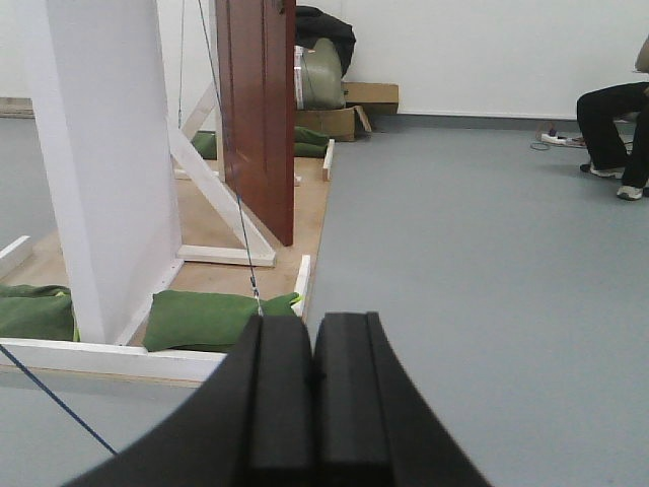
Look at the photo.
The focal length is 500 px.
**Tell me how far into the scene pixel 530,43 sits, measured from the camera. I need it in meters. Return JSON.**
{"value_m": 3.829}

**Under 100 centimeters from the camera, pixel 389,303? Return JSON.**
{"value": false}

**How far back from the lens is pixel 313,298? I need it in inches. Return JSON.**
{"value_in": 70.2}

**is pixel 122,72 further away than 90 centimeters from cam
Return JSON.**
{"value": true}

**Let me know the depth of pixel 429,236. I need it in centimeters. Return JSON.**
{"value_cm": 226.8}

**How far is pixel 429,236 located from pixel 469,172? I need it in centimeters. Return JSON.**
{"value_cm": 100.6}

